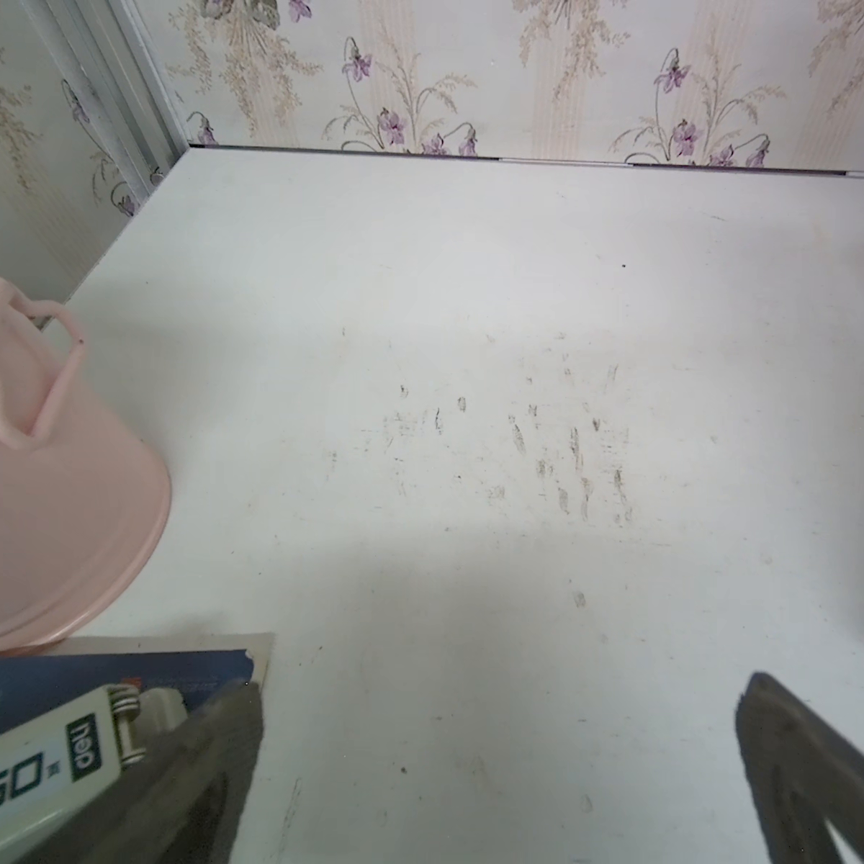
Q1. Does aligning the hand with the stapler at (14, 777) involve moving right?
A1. no

